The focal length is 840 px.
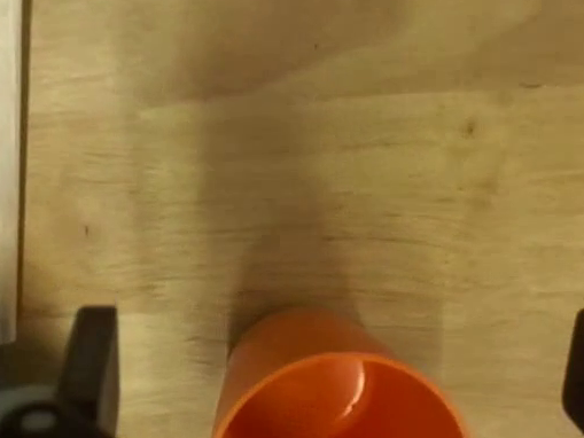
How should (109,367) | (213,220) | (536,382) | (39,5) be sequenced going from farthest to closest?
(536,382), (213,220), (39,5), (109,367)

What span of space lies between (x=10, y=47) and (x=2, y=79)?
1.1 cm

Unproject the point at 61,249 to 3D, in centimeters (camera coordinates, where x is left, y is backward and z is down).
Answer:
(8.5, -30.2, 1.1)

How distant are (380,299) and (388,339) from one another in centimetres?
1.6

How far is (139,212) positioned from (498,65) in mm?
138

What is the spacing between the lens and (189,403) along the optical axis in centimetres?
32.0

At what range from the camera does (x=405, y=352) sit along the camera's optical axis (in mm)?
326

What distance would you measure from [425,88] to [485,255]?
0.066 m

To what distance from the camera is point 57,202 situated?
11.77 inches

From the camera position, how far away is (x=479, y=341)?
1.080 feet

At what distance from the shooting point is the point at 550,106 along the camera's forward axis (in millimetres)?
315

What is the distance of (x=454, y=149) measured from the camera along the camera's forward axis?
12.34 inches

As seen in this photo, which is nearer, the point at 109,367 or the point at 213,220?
the point at 109,367

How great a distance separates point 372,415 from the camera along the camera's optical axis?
0.313 meters

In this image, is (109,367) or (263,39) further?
(263,39)

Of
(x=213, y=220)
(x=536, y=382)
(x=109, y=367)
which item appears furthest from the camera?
(x=536, y=382)

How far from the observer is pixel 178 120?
0.299 m

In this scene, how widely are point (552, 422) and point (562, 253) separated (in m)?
0.067

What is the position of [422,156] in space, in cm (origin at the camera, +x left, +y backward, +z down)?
(-4.6, -31.3, -2.2)

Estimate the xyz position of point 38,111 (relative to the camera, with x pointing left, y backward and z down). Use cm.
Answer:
(9.0, -29.2, -3.8)

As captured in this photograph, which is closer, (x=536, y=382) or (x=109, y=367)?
(x=109, y=367)

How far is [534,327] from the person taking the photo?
33.1 cm

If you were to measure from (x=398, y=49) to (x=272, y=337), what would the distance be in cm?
11.1
